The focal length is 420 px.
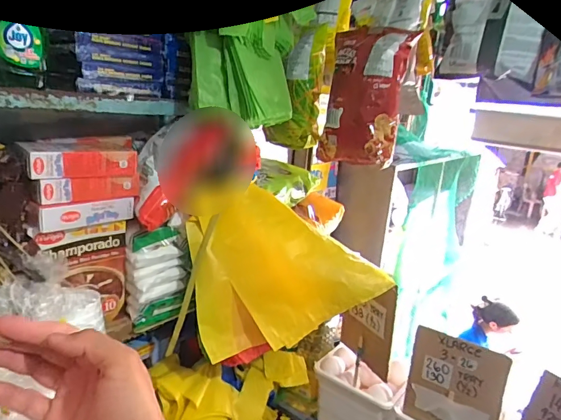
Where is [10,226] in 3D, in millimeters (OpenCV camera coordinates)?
(-373, 22, 579)

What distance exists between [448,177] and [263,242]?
5.579 ft

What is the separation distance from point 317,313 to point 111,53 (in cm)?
53.4

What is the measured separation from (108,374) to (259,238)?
1.503ft

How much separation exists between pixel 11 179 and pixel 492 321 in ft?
7.868

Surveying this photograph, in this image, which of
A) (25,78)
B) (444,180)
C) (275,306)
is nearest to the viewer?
(25,78)

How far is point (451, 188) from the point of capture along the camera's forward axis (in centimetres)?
228.5

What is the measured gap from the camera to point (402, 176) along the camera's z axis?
1904mm

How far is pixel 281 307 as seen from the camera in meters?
0.735

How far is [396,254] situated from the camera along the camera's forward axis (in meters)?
2.007

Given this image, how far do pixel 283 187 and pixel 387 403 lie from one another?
48.8 centimetres

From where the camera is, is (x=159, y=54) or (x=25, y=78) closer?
(x=25, y=78)

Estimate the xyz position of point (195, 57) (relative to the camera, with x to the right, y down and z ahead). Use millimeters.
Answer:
(-135, -243, 668)

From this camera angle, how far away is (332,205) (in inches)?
42.34

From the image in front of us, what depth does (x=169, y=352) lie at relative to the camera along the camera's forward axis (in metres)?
0.776

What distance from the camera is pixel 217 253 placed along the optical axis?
738mm

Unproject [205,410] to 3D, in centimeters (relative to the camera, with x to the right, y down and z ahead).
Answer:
(-13.8, 36.9, 77.1)

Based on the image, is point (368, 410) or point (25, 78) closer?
point (25, 78)

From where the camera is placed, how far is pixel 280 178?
0.971 metres

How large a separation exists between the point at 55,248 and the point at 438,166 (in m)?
1.769

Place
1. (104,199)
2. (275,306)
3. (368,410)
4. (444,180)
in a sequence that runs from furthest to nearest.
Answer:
(444,180), (368,410), (275,306), (104,199)

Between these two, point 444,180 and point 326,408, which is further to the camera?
point 444,180

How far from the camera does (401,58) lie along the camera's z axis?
757 millimetres
